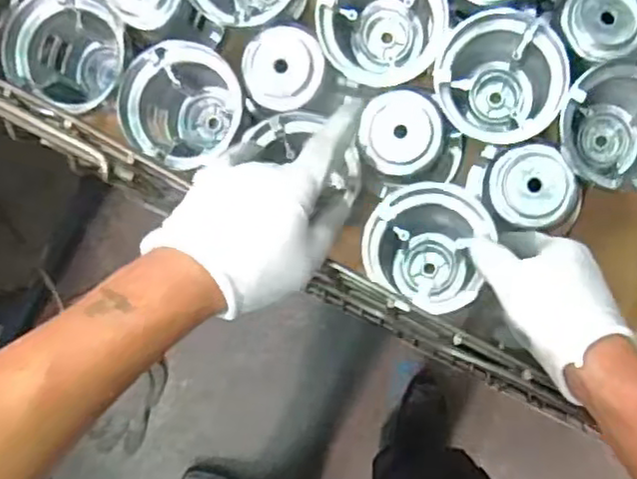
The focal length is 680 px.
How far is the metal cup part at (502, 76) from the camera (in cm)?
51.8
